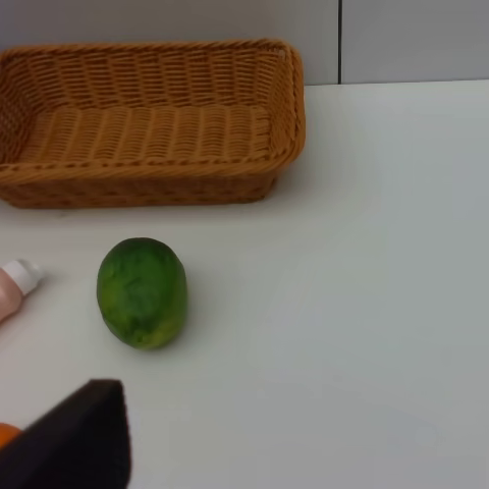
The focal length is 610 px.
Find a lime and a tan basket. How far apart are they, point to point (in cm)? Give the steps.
Lime: at (143, 293), depth ≈ 41.3 cm
Tan basket: at (139, 188), depth ≈ 51.6 cm
Difference in the image plane ≈ 8.7 cm
Depth difference = 51.6 - 41.3 = 10.3 cm
Distance = √(difference in the image plane² + depth difference²) = √(8.7² + 10.3²) = 13.5 cm
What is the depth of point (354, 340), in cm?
44.9
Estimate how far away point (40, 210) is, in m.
0.552
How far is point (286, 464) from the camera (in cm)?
38.6
